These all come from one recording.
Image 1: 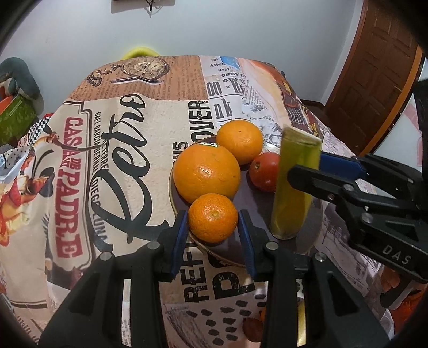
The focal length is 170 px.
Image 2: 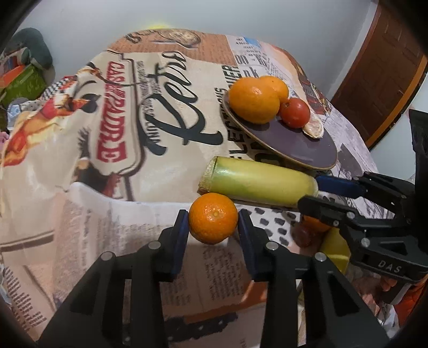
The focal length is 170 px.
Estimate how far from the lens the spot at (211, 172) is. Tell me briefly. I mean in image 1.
5.7 in from the camera.
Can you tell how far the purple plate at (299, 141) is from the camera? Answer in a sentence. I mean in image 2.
That's 8.6 in.
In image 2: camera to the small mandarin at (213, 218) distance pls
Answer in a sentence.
I'd estimate 4.2 in.
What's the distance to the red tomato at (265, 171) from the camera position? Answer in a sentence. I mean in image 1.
It's about 7.1 in away.
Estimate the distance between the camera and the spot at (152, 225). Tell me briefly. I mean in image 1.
About 6.1 in from the camera.
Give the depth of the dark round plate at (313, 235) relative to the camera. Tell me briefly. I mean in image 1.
Close to 6.0 in.
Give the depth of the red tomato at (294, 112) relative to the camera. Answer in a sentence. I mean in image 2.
The red tomato at (294, 112) sits about 8.3 in away.
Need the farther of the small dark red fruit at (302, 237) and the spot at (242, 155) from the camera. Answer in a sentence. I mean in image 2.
My answer is the spot at (242, 155).
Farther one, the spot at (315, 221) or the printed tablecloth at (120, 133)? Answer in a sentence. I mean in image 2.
The printed tablecloth at (120, 133) sits farther back.
